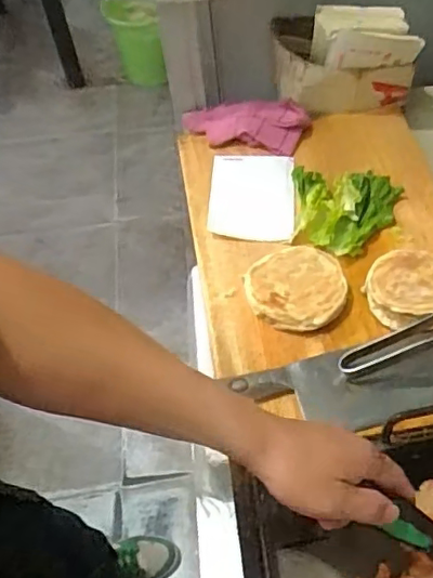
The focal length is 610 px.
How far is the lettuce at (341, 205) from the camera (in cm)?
77.5
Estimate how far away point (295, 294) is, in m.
0.70
